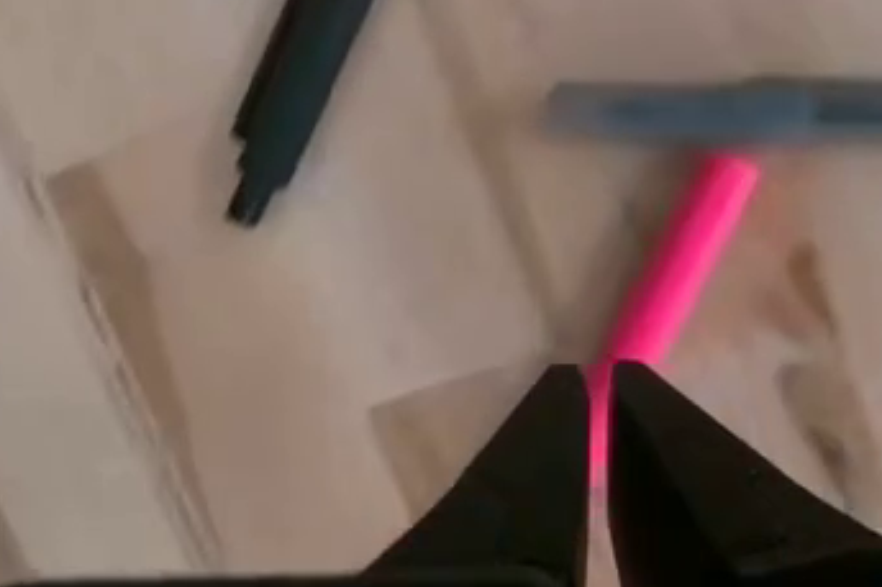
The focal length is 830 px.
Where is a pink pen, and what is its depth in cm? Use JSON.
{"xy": [662, 298], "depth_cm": 14.1}
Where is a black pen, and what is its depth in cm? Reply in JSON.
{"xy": [321, 21], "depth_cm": 13.9}
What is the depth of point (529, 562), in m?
0.058
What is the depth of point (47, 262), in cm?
16.4
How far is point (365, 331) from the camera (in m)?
0.157
